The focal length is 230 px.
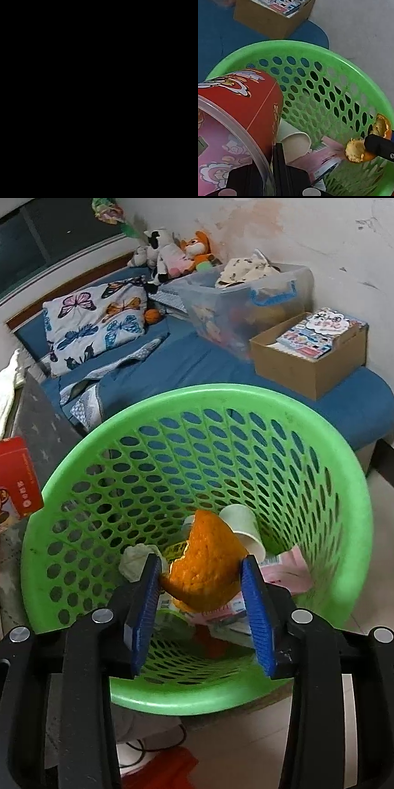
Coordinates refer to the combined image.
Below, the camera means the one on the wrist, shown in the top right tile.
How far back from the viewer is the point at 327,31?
37.29 inches

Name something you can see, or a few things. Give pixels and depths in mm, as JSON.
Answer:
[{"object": "red paper cup", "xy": [205, 140], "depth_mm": 140}, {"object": "peel", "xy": [356, 151], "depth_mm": 243}]

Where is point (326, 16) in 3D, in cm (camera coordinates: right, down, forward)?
(13.2, -33.0, 91.1)

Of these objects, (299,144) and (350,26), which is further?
(350,26)

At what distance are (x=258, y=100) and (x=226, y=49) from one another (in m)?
0.62

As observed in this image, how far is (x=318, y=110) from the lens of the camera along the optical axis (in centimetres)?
43.3

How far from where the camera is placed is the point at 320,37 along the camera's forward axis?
0.90m

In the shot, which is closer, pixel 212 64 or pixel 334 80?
pixel 334 80

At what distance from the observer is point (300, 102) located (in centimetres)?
43.5

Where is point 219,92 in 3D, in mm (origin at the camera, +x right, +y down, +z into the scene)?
(-36, -3, 106)

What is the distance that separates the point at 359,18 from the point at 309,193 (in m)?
0.86

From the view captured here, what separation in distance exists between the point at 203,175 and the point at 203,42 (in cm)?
63.9

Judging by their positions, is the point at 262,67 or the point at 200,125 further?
the point at 262,67

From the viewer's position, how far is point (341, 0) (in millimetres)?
837

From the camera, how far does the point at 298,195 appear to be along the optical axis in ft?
0.27

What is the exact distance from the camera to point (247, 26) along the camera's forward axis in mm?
788

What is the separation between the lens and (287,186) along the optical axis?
3.40 inches

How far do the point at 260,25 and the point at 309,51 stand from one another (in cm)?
46.4
